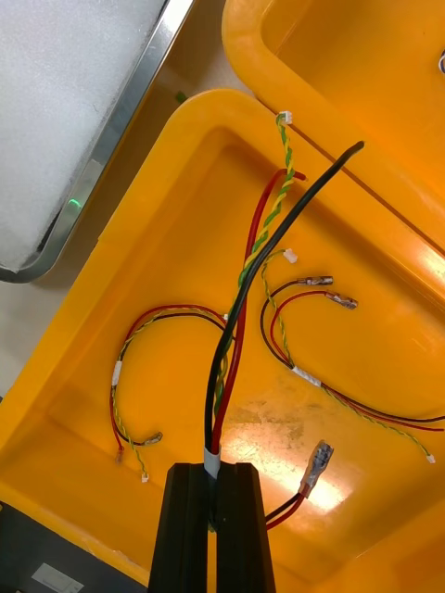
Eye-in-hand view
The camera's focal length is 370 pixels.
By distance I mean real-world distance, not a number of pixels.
Straight-line distance, point (155, 162) to point (209, 154): 35 mm.
From where the picture was taken, point (104, 117) is about 213 mm away.
The depth of point (362, 411) is 269 mm.
The distance from the camera to point (286, 451) is 291 mm.
Relative to the camera, point (167, 207) sits at a depth of 180 mm.
The scene depth at point (155, 162) is 162 mm.
Point (209, 154) is at a depth of 184 mm.
The 3D distance between point (104, 117) and point (167, 207) comes to 81 mm.
